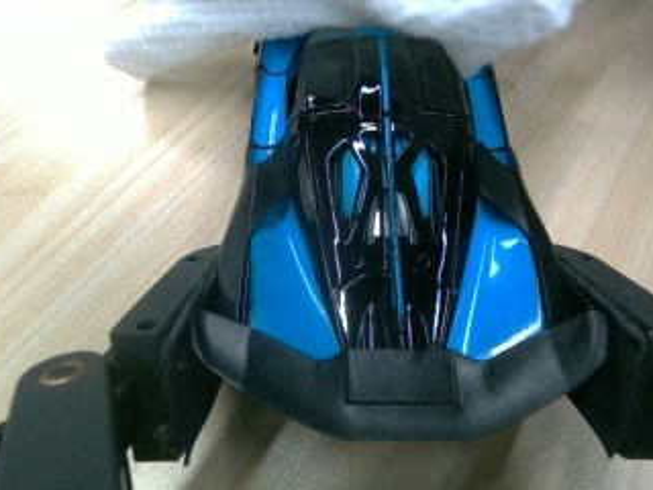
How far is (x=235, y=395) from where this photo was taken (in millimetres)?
99

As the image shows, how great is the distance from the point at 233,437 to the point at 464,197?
6.9 cm

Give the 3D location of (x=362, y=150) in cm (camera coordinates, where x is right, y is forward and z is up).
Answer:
(0.7, 8.3, 1.8)

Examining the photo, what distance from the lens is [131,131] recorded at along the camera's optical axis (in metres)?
0.140

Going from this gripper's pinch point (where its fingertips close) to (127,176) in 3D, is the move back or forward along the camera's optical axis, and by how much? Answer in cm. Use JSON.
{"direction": "forward", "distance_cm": 1.8}

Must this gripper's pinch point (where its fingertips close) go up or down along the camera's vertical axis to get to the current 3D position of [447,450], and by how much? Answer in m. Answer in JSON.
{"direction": "down", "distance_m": 0.036}

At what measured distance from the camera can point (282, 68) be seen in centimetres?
10.5

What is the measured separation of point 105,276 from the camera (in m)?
0.115

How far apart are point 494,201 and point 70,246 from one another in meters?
0.107

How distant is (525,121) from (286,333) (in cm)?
11.3

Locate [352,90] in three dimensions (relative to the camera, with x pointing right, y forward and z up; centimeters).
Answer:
(0.5, 8.8, 3.1)

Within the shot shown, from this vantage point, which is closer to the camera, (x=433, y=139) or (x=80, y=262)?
(x=433, y=139)

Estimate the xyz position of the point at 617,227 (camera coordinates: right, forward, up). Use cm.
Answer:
(8.0, 11.9, 0.5)

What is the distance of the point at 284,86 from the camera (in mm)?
101

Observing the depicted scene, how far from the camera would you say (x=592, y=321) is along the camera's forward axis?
64 mm

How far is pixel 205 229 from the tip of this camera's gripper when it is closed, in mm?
49

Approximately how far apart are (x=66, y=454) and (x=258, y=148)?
0.063 metres

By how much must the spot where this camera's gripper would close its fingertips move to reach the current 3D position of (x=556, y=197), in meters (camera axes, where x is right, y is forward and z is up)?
(0.053, 0.012, 0.021)

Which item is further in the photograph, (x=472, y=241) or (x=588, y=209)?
(x=588, y=209)

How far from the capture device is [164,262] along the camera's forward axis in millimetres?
117

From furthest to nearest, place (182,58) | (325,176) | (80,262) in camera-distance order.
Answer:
(182,58), (80,262), (325,176)

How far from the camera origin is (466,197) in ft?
0.265

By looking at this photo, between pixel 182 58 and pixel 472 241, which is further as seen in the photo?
pixel 182 58

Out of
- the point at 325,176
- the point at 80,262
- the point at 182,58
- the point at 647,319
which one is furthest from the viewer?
the point at 182,58

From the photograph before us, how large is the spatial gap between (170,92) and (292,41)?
2.22 inches

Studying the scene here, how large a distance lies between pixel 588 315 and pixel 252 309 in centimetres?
5.1

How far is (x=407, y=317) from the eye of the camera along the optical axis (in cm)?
7.0
